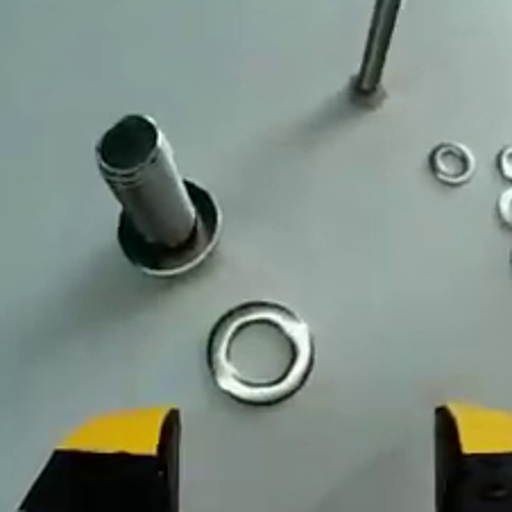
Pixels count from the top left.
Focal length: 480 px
<question>85 millimeters of clearance, enough for the washer seen at [259, 313]? True or false?</question>
<answer>True.</answer>
